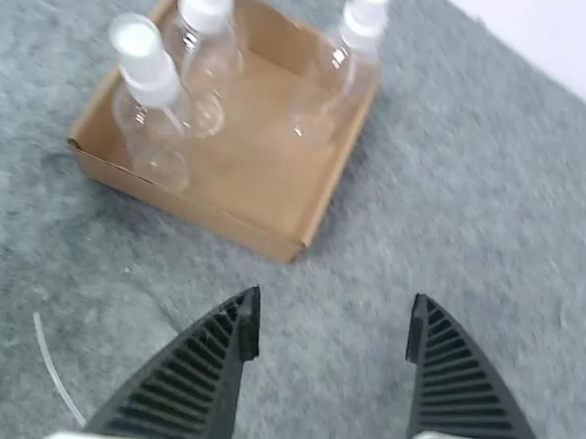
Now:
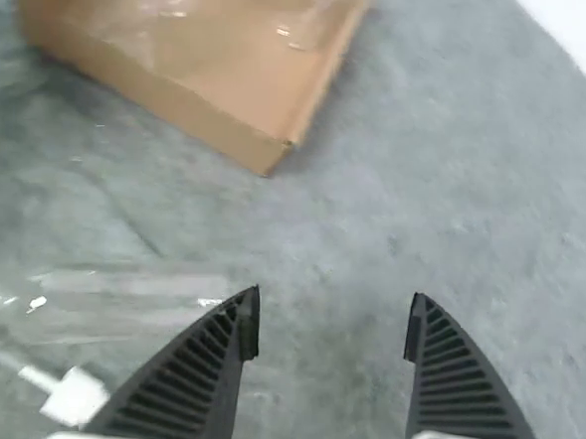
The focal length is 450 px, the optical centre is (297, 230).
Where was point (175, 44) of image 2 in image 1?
[204, 157]
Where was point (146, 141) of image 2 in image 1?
[183, 246]
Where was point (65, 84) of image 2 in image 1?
[115, 208]
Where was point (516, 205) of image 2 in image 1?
[538, 262]
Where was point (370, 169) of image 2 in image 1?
[385, 245]
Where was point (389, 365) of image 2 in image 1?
hidden
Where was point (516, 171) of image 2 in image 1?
[535, 228]
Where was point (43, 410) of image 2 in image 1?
out of view
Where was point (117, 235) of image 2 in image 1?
[163, 332]
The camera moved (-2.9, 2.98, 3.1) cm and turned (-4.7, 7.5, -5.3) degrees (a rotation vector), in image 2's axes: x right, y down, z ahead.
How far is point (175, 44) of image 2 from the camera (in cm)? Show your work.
In image 1: (204, 157)
Lens distortion: small
Without the rotation = (204, 157) rotated by (4.7, -7.5, 5.3) degrees = (148, 104)
Shift in y = 104 - 44 = 60 px
Pixels from centre = 104 - 230 = -126 px
Depth = (focal length * move down - pixels from centre * move ahead) / shift = (450 * 2.98 - (-126) * 3.1) / 60 = (1341 - (-390.6)) / 60 = 1731.6 / 60 = 28.9 cm
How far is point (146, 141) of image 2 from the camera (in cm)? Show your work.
In image 1: (183, 246)
Lens distortion: small
Without the rotation = (183, 246) rotated by (4.7, -7.5, 5.3) degrees = (118, 195)
Shift in y = 195 - 141 = 54 px
Pixels from centre = 195 - 230 = -35 px
Depth = (focal length * move down - pixels from centre * move ahead) / shift = (450 * 2.98 - (-35) * 3.1) / 54 = (1341 - (-108.5)) / 54 = 1449.5 / 54 = 26.8 cm
